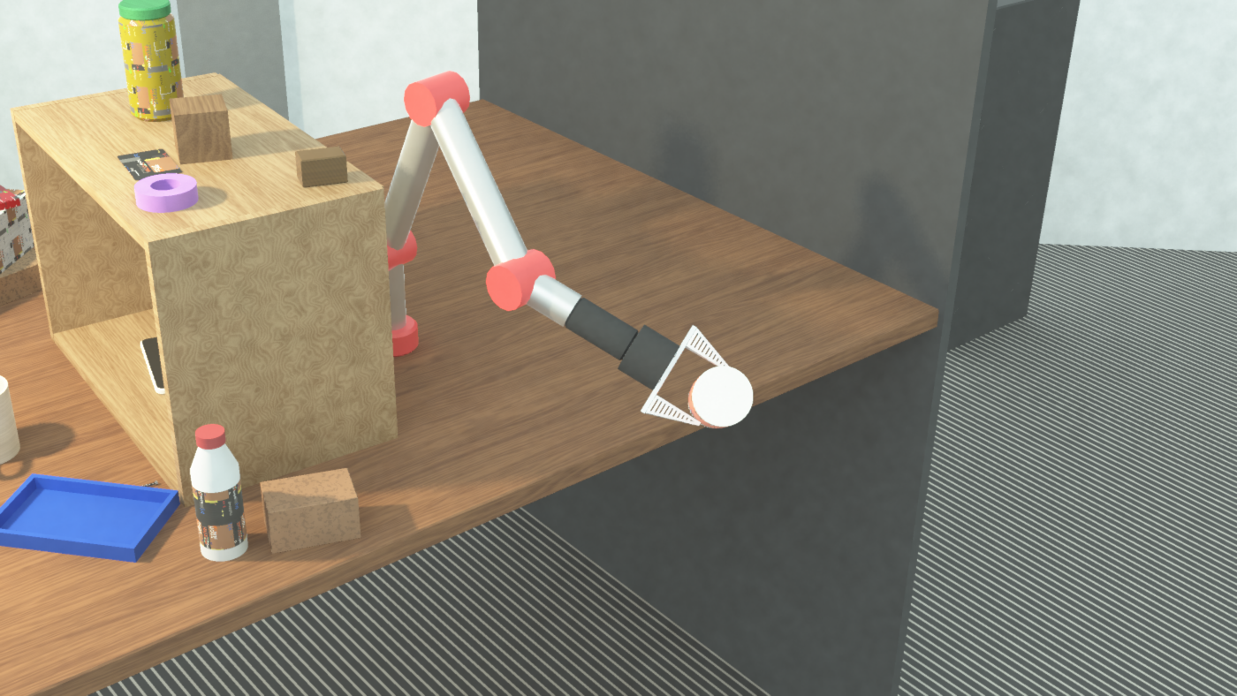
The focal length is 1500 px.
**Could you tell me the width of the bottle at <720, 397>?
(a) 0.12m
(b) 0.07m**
b

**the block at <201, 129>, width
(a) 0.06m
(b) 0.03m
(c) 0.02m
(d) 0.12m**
a

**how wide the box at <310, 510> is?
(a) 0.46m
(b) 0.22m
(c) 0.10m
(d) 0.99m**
c

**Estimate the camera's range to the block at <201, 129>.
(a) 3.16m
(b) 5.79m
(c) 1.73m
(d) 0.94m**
c

